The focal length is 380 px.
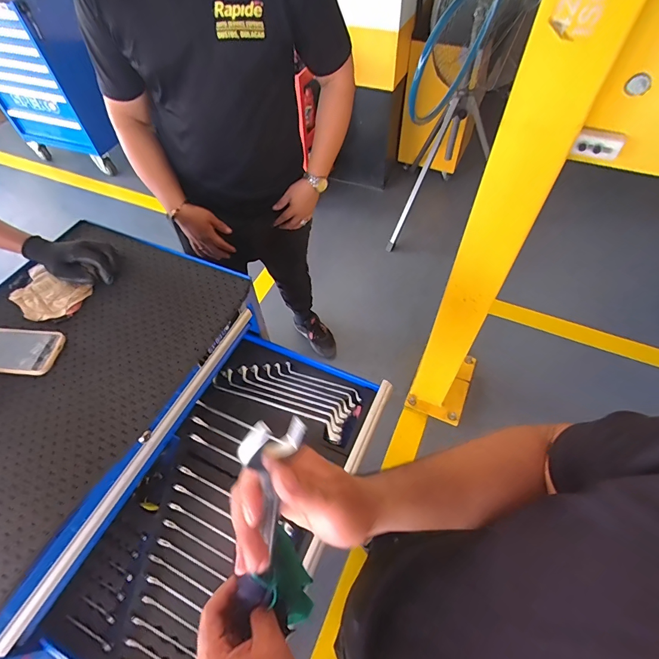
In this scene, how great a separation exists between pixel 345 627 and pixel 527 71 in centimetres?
86.8

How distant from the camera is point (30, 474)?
53.7 cm

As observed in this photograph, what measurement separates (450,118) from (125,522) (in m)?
1.963

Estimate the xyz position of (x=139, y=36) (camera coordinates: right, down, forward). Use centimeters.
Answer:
(-37.0, -56.9, 74.4)

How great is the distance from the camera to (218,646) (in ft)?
1.109

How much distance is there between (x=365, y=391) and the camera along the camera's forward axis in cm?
78.7

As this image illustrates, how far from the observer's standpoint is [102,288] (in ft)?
2.472

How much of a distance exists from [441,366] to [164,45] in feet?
4.659

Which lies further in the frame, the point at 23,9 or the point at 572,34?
the point at 23,9

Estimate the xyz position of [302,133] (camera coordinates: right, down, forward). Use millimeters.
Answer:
(-133, -981, 1914)

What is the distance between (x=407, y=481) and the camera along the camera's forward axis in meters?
0.341

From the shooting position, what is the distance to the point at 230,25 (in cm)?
72.9

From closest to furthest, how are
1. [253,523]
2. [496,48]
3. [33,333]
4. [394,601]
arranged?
[253,523]
[394,601]
[33,333]
[496,48]

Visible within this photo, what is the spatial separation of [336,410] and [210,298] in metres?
0.330

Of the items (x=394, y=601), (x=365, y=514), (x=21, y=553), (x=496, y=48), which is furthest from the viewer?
(x=496, y=48)

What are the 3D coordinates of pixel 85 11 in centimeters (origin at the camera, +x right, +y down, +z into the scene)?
(-47.9, -62.4, 75.0)

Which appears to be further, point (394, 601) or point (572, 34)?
point (572, 34)

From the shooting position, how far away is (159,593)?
23.55 inches

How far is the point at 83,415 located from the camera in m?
0.597

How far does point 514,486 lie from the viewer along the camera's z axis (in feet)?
1.203

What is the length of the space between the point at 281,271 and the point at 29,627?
1.145 meters

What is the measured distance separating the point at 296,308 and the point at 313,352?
24.6 centimetres

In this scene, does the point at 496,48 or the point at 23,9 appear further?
the point at 23,9
